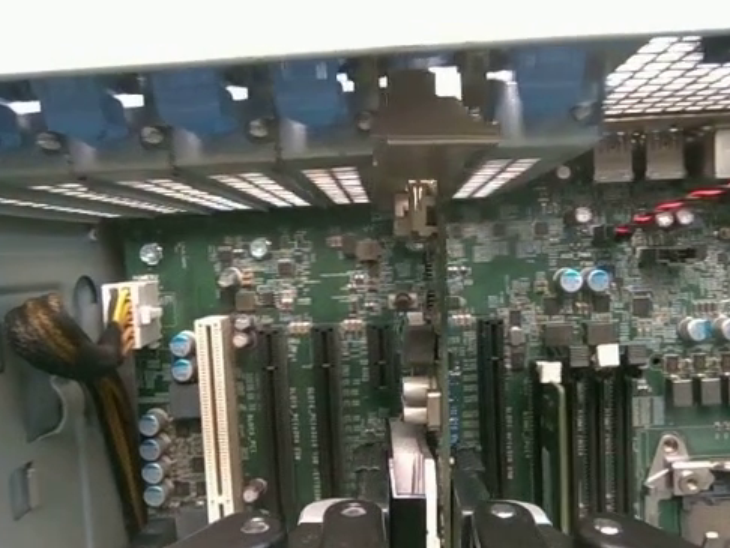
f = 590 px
Input: Estimate depth: the spot at 108,386. Round it. Spell it out.
Output: twenty-one centimetres
Input: Which is nearer to the camera, would you say: the spot at 167,254 or the spot at 75,192?
Output: the spot at 75,192
Input: The spot at 624,454 is it farther from camera than the spot at 464,138? Write 1 for yes and 0 for no.
Output: 1
Input: Determine the distance from the spot at 167,254 to the spot at 624,454. Round it. Spell it out.
Output: nineteen centimetres
Input: For the log: distance between the spot at 289,544 and the spot at 679,524? Round it. Spell it out.
Output: eighteen centimetres
